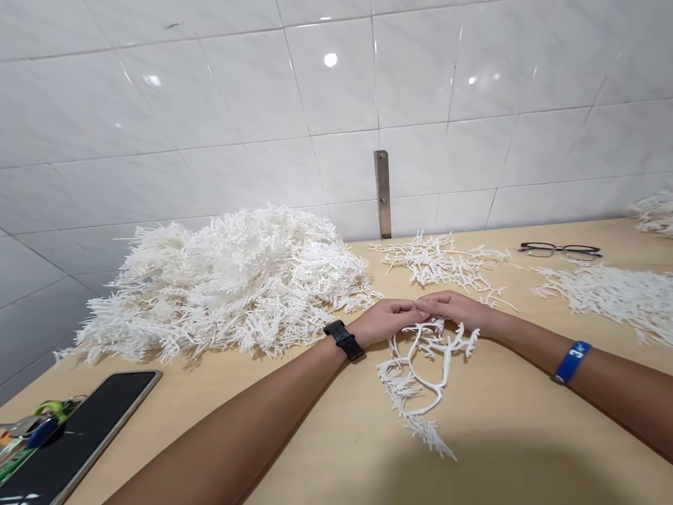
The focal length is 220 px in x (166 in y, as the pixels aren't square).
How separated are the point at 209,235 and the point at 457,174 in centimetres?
57.1

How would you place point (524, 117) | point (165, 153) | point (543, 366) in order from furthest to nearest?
1. point (165, 153)
2. point (524, 117)
3. point (543, 366)

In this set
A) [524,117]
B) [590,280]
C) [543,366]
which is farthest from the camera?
[524,117]

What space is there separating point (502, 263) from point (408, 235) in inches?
10.85

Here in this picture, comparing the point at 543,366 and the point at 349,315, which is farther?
the point at 349,315

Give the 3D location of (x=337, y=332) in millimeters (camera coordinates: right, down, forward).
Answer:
(2, 141, 291)

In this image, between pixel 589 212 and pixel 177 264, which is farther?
pixel 589 212

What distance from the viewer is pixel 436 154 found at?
509mm

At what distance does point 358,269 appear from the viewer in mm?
417

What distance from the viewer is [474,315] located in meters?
0.275

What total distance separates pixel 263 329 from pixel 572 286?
541 mm

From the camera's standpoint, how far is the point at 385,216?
62.2 cm

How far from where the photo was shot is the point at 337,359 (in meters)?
0.281

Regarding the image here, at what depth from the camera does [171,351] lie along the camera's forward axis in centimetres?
31.6

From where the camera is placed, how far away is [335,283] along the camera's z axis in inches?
15.91

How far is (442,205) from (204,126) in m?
0.600

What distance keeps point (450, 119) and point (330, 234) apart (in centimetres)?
41.5

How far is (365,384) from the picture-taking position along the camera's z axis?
29.3 centimetres

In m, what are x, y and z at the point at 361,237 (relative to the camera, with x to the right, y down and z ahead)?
(0.078, -0.058, 0.667)

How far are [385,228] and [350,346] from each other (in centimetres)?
46.4

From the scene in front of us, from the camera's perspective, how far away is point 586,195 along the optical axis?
1.786ft

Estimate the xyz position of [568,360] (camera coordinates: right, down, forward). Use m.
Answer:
(0.258, 0.160, 0.219)

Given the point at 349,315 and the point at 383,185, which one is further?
the point at 383,185
